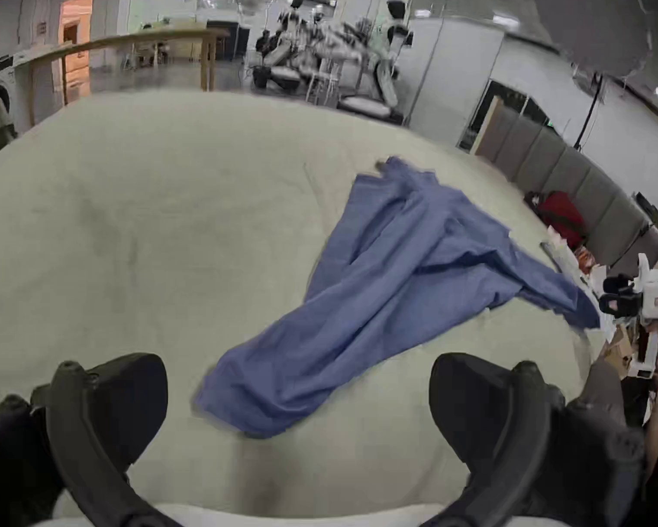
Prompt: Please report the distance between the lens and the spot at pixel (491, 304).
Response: 29.4cm

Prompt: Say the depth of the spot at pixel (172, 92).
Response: 62.2cm

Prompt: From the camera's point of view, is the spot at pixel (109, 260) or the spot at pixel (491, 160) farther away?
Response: the spot at pixel (491, 160)

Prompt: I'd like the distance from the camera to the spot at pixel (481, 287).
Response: 29.5cm

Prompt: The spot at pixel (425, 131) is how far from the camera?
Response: 286.3cm

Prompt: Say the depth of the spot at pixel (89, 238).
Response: 17.6cm

